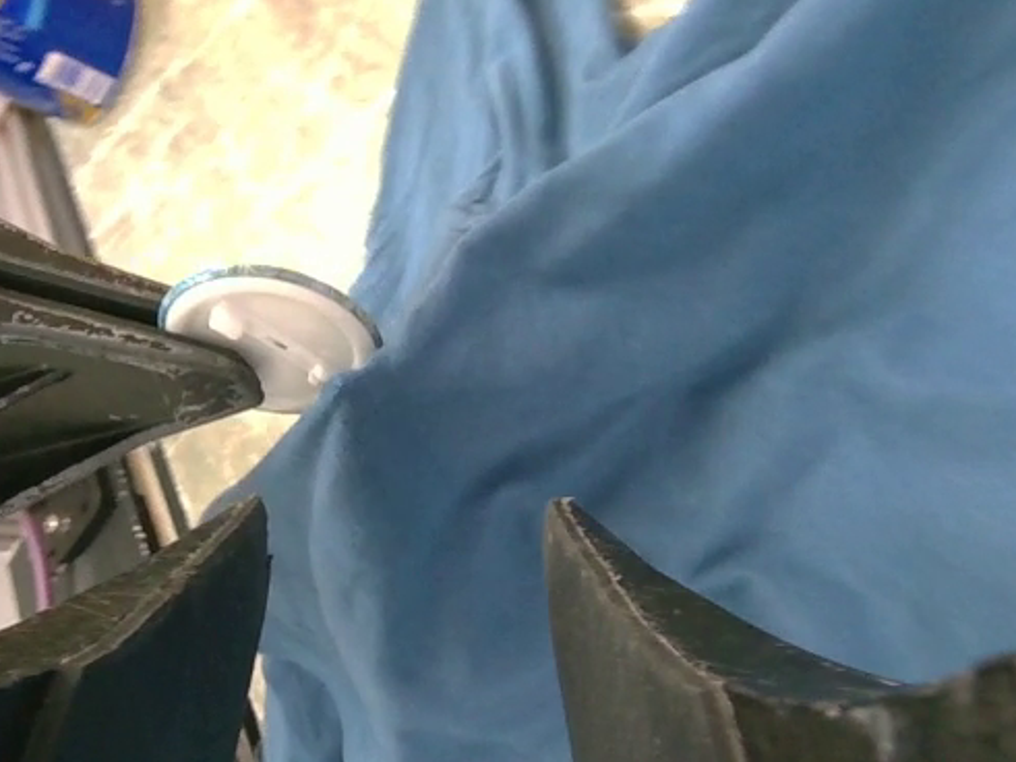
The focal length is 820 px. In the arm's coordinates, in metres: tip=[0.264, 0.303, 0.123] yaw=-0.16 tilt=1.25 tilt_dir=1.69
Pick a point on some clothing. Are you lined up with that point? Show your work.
Clothing: pixel (727, 282)
Going straight down, the gripper lands at: (658, 561)
Error right in the image ~ 0.032 m
Error up in the image ~ 0.068 m
Image right, in the arm's axes = (cos(yaw), sin(yaw)) = (cos(-0.16), sin(-0.16)) = (0.987, -0.159)
Image up, in the arm's axes = (-sin(yaw), cos(yaw)) = (0.159, 0.987)
Move = error right * image right + error up * image up = 0.032 * (0.987, -0.159) + 0.068 * (0.159, 0.987) = (0.042, 0.062) m
Goal = tip + move = (0.264, 0.303) + (0.042, 0.062) = (0.306, 0.365) m
Distance to move = sqrt(0.042**2 + 0.062**2) = 0.075 m
Lined up (within 0.02 m)? 0.075 >= 0.02, so no
